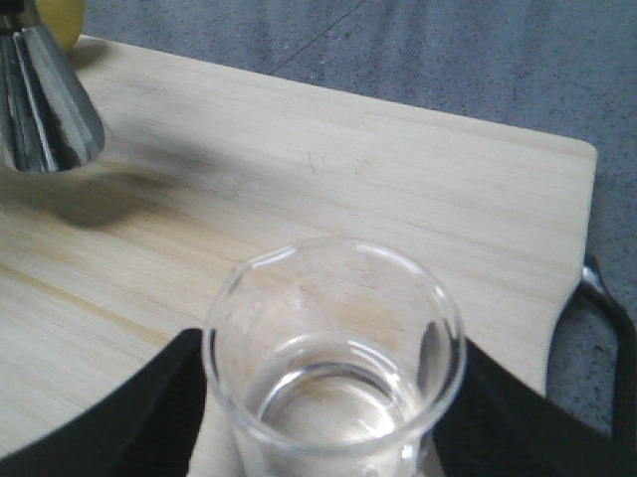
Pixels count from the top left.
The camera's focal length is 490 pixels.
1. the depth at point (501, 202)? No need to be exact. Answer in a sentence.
I'd say 21 cm.
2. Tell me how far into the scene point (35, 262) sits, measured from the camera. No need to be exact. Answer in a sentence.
Point (35, 262) sits about 19 cm away.
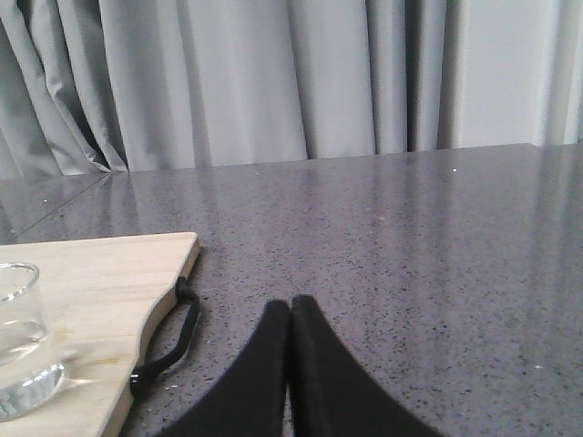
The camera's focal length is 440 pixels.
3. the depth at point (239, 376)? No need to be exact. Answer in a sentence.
I'd say 8 cm.
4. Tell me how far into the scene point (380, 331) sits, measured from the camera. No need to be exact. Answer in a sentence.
Point (380, 331) sits about 28 cm away.
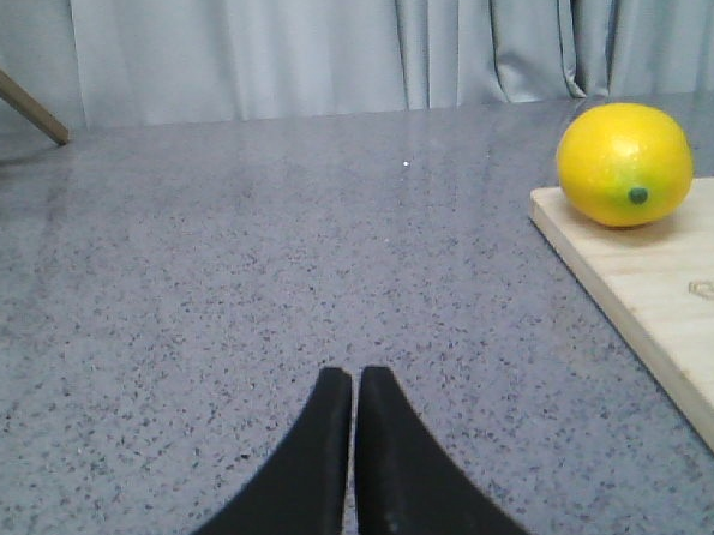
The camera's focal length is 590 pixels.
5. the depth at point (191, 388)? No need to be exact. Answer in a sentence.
I'd say 26 cm.
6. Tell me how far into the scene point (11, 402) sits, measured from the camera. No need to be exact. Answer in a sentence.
Point (11, 402) sits about 26 cm away.
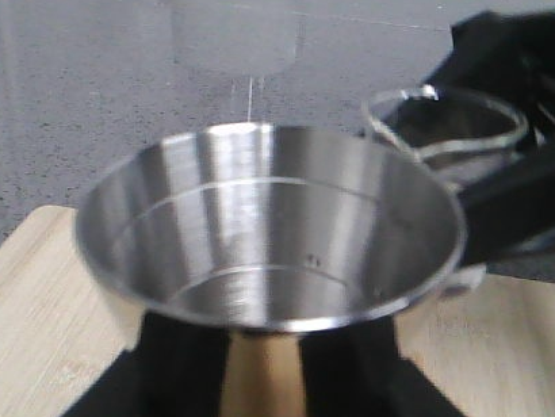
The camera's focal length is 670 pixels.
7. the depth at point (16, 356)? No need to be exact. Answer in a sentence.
I'd say 25 cm.
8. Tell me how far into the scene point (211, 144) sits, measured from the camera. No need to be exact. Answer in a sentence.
Point (211, 144) sits about 10 cm away.
